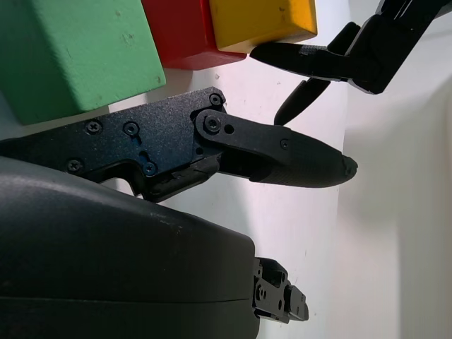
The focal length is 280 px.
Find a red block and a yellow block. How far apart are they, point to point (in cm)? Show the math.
Red block: pixel (179, 22), depth ≈ 15.3 cm
Yellow block: pixel (245, 24), depth ≈ 14.0 cm
Gap across the image ≈ 3.7 cm
Depth gap = 15.3 - 14.0 = 1.3 cm
Distance = √(gap across the image² + depth gap²) = √(3.7² + 1.3²) = 3.9 cm
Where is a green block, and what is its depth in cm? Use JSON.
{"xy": [75, 56], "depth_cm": 9.1}
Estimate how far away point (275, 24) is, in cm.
13.3
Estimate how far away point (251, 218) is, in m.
0.285
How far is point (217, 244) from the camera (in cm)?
7.9
